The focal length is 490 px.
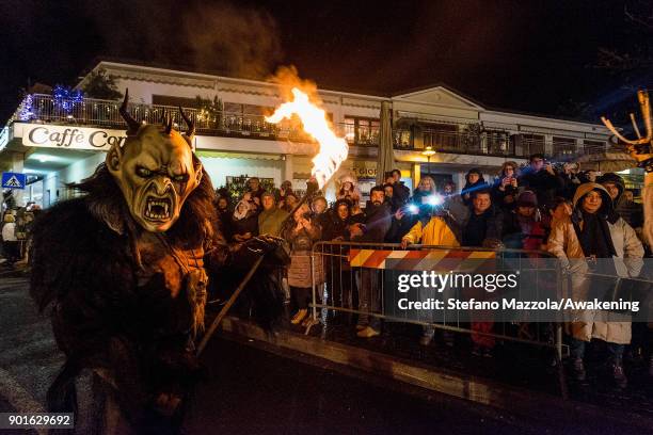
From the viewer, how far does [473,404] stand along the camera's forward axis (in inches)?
189

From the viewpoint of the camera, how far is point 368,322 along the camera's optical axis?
716cm

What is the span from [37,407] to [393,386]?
11.7ft

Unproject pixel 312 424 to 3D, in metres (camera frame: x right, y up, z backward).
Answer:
(-0.13, -1.83, -4.29)

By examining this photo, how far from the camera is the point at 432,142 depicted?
25000 mm

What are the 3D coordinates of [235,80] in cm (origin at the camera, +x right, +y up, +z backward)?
(-416, 625, -2216)

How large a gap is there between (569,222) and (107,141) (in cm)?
1682

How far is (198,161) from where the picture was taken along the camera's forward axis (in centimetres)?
283

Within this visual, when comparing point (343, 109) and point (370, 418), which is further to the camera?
point (343, 109)

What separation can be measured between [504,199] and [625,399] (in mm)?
3340

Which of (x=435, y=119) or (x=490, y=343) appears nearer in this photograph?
(x=490, y=343)

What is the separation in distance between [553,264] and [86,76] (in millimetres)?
21627

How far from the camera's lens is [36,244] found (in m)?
2.39

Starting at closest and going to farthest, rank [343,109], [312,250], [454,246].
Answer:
[454,246] → [312,250] → [343,109]

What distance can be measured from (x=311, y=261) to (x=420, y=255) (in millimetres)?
1964

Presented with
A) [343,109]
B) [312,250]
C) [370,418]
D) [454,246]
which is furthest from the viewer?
[343,109]

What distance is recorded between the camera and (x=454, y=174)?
2783 cm

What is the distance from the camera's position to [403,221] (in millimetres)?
7844

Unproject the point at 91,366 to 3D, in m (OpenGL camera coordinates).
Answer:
(-1.05, -0.67, -2.18)

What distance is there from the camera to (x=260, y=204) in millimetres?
9867

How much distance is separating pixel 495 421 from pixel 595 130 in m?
31.8

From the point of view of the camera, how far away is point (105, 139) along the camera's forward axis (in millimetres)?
18031

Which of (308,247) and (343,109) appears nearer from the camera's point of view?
(308,247)
